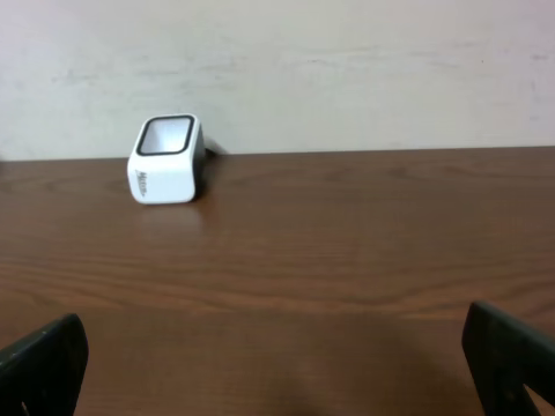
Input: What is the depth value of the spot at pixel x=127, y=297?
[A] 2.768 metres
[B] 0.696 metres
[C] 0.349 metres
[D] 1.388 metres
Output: C
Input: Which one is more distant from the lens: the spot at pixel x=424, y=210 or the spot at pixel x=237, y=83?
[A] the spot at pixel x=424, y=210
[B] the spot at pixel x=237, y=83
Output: B
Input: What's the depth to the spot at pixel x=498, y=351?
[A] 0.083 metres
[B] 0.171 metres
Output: A
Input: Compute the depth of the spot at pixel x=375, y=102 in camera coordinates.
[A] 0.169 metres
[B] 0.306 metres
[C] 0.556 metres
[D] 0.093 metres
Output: C
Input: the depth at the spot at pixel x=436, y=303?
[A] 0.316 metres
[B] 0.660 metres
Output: A
